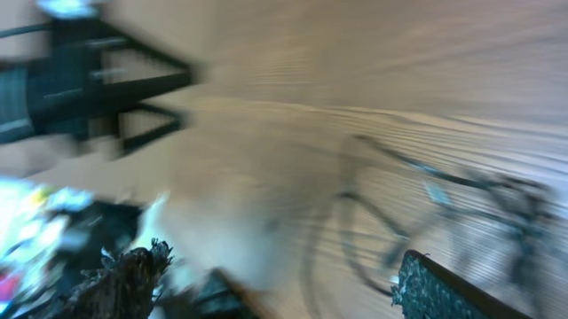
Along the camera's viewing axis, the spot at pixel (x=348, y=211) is 40.5 cm out.
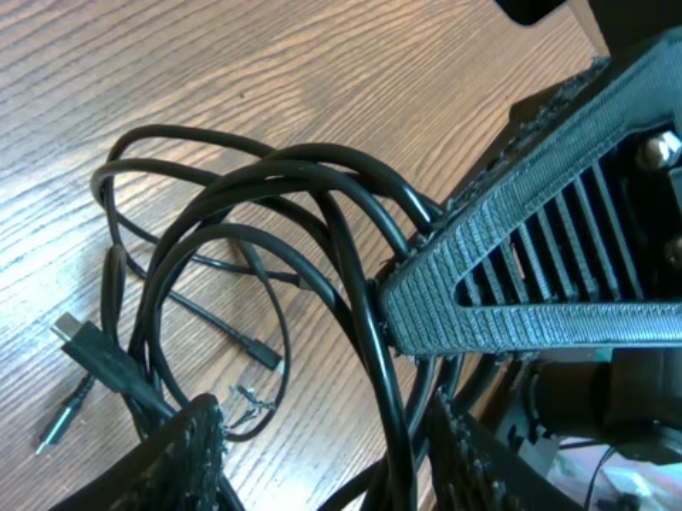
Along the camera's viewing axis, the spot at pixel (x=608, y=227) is 9.8 cm out.
